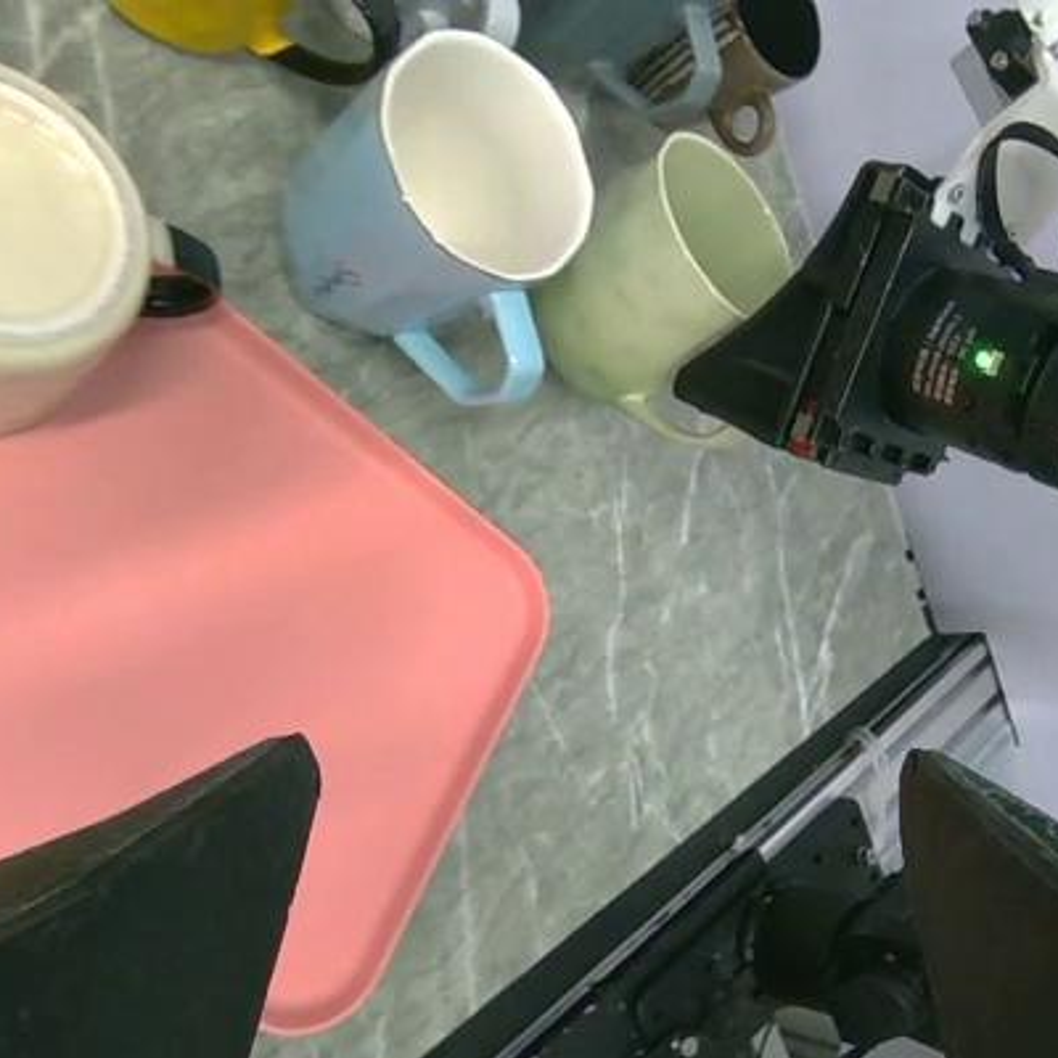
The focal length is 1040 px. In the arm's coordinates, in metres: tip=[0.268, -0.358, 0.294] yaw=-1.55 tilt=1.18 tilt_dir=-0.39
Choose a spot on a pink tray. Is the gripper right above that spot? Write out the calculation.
Pink tray: pixel (62, 614)
Going straight down, the gripper lands at: (75, 765)
Error right in the image ≈ -0.009 m
Error up in the image ≈ 0.051 m
Image right, in the arm's axes = (cos(yaw), sin(yaw)) = (cos(-1.55), sin(-1.55)) = (0.021, -1.000)
Image up, in the arm's axes = (-sin(yaw), cos(yaw)) = (1.000, 0.021)
Move = error right * image right + error up * image up = -0.009 * (0.021, -1.000) + 0.051 * (1.000, 0.021) = (0.051, 0.010) m
New position = tip + move = (0.268, -0.358) + (0.051, 0.010) = (0.319, -0.348) m
Length of the move = sqrt(0.051^2 + 0.010^2) = 0.052 m
Lined up (within 0.02 m)? 0.052 >= 0.02, so no
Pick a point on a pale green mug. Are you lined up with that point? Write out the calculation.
Pale green mug: pixel (681, 257)
Going straight down, the gripper lands at: (75, 765)
Error right in the image ≈ 0.158 m
Error up in the image ≈ 0.191 m
Image right, in the arm's axes = (cos(yaw), sin(yaw)) = (cos(-1.55), sin(-1.55)) = (0.021, -1.000)
Image up, in the arm's axes = (-sin(yaw), cos(yaw)) = (1.000, 0.021)
Move = error right * image right + error up * image up = 0.158 * (0.021, -1.000) + 0.191 * (1.000, 0.021) = (0.194, -0.154) m
New position = tip + move = (0.268, -0.358) + (0.194, -0.154) = (0.462, -0.512) m
Length of the move = sqrt(0.194^2 + (-0.154)^2) = 0.248 m
Lined up (within 0.02 m)? 0.248 >= 0.02, so no
